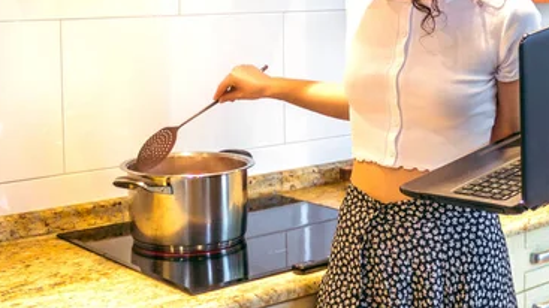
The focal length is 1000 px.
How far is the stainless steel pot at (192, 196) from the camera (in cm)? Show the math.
Endpoints: (112, 184), (248, 183)
True size ≈ 27.4 cm
Apparent size = sqrt((248 - 112)^2 + (184 - 183)^2) = 136 px
Depth = focal length * true size / apparent size = 1000 * 27.4 / 136 = 201.5 cm
